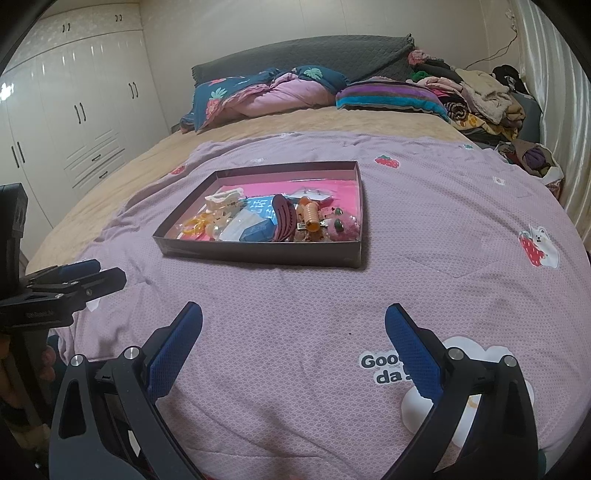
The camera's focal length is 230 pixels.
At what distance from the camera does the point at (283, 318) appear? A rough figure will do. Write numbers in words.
Twenty-two centimetres.
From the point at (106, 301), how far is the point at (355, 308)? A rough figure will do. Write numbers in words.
Thirty-six centimetres.
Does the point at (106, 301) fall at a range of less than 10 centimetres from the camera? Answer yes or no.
No.
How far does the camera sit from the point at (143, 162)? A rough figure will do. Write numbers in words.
One hundred one centimetres.
